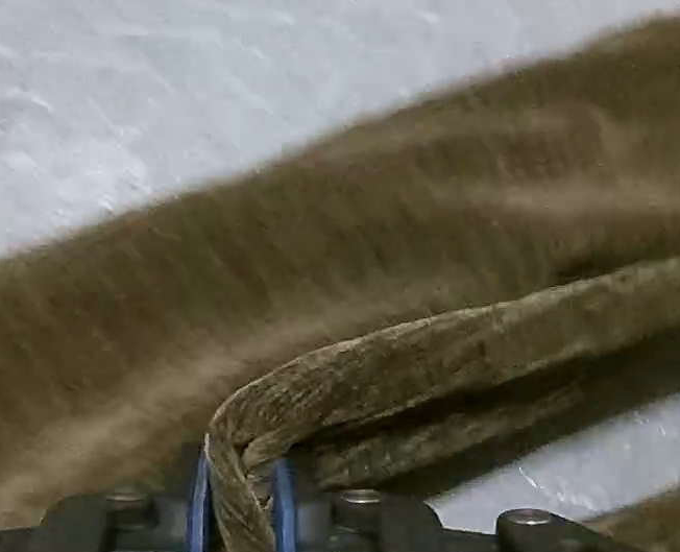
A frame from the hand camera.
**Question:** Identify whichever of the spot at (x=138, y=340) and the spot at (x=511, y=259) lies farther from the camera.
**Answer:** the spot at (x=511, y=259)

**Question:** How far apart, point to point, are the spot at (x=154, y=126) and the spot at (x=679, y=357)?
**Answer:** 0.224 meters

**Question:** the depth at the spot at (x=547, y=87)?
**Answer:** 0.264 meters

